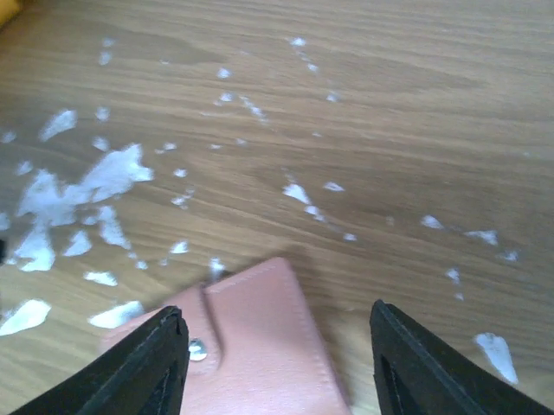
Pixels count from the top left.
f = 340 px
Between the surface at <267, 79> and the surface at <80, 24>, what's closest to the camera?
surface at <267, 79>

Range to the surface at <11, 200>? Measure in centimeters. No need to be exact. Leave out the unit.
21

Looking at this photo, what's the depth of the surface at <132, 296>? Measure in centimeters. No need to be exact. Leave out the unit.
19

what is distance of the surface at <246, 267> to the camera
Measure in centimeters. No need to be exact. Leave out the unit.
18

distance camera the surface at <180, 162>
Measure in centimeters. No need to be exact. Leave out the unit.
19

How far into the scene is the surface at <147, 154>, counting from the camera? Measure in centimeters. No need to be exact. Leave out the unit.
20

